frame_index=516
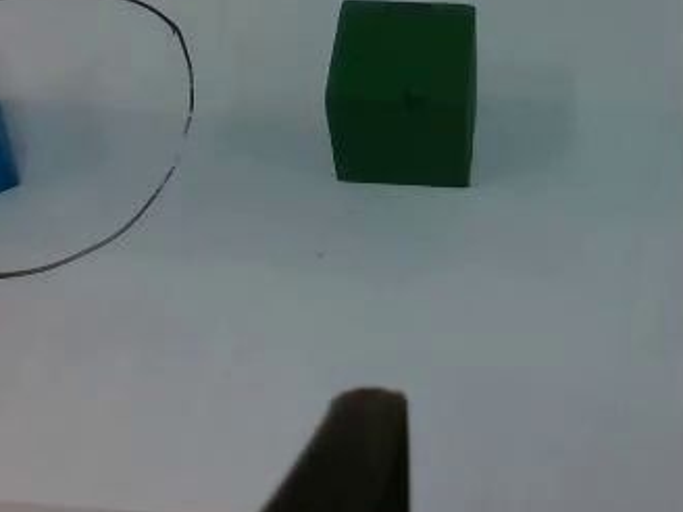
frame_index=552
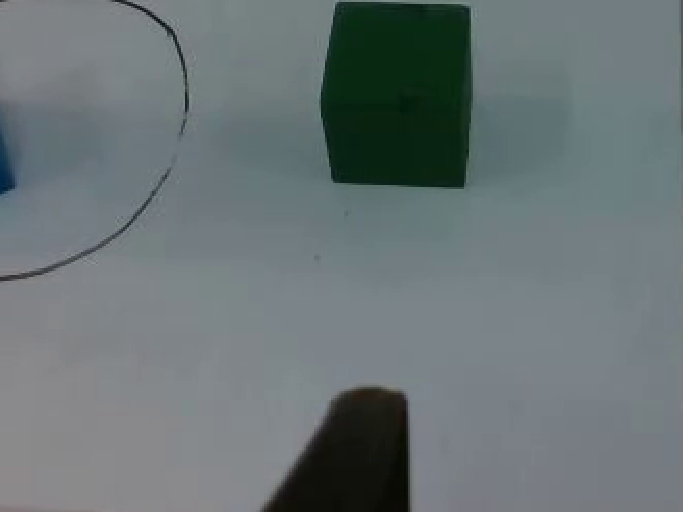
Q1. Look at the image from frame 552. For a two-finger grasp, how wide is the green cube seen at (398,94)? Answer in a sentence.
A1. The estimated width of the green cube seen at (398,94) is 5.1 cm.

